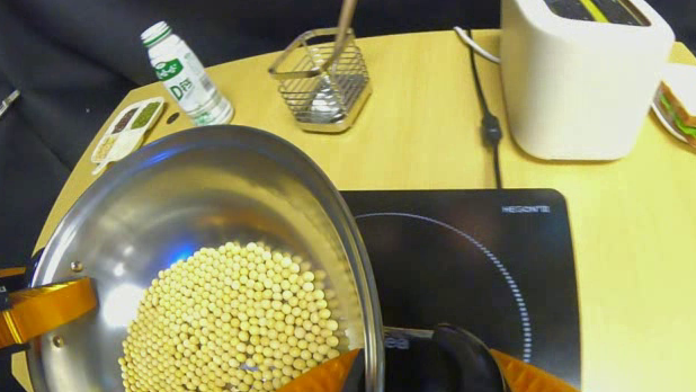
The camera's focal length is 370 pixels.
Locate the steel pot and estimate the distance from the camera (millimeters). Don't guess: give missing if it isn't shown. (196, 235), 240 millimeters
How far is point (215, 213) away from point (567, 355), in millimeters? ~247 millimeters.
